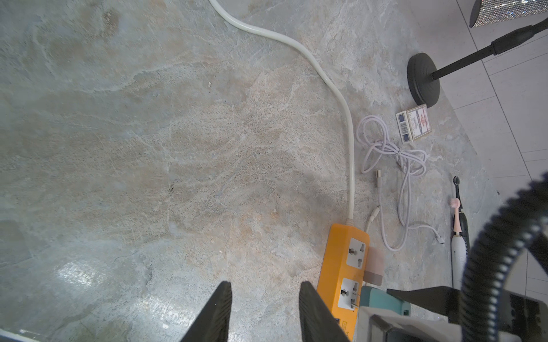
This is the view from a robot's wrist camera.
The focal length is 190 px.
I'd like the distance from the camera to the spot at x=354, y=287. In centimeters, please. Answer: approx. 23.9 cm
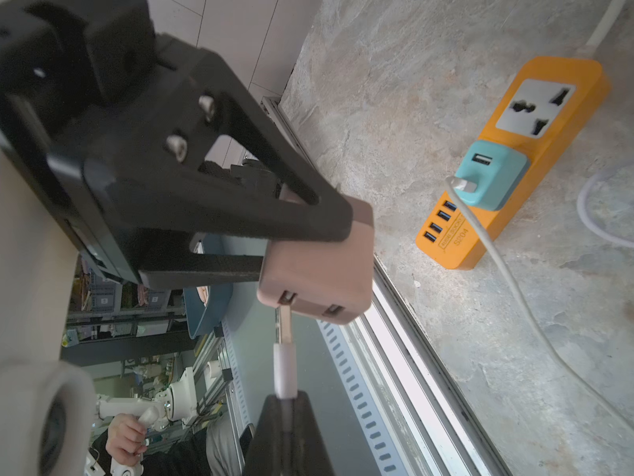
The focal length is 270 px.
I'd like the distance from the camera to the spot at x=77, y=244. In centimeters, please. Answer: approx. 9.5 cm
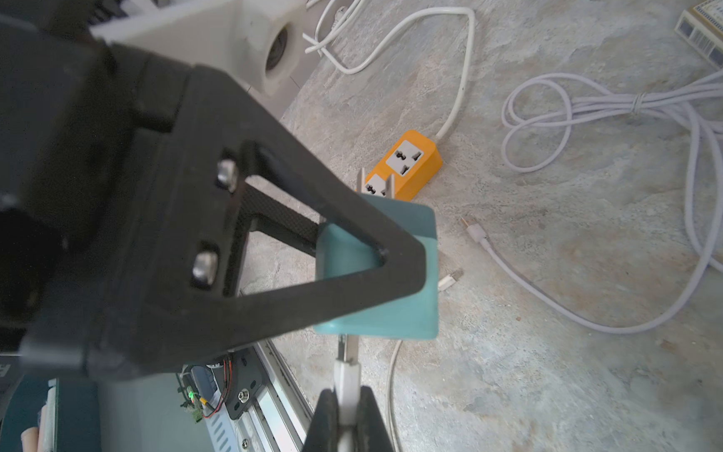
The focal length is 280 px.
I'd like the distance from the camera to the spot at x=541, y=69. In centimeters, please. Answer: approx. 32.1 cm
